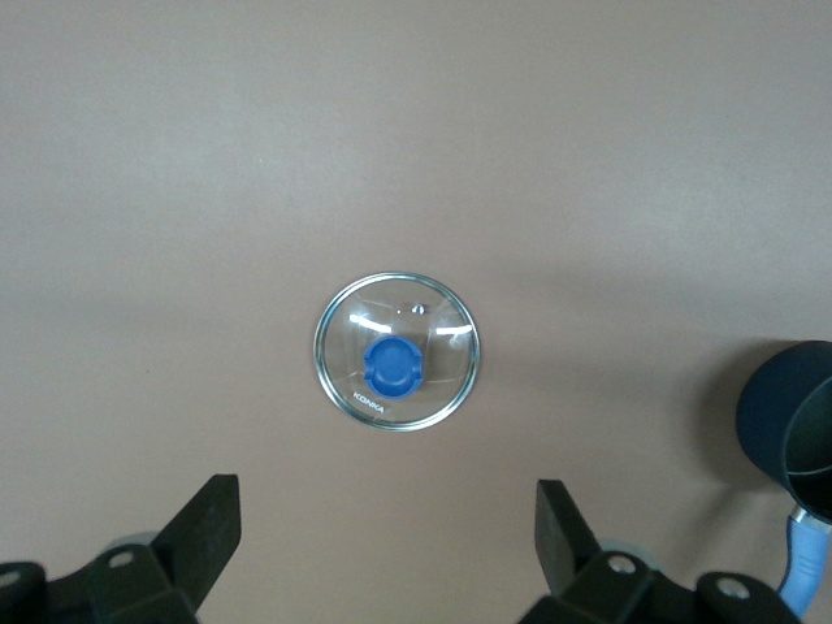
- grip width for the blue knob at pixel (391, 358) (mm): 53
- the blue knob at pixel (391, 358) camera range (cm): 47.8
